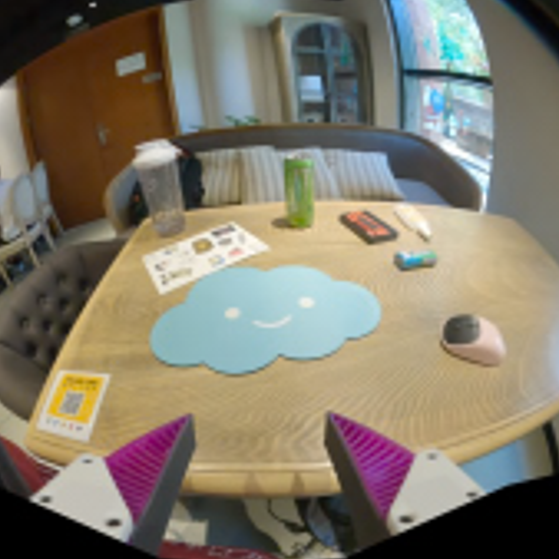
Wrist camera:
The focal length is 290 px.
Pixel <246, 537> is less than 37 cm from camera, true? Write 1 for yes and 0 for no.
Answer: 0
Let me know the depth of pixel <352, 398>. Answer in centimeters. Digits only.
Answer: 28.4
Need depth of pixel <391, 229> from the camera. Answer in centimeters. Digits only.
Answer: 55.4
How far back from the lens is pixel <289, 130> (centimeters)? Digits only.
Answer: 143.8
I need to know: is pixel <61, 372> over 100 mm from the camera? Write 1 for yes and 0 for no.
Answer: 1
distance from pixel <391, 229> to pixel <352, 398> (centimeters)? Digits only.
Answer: 38.4
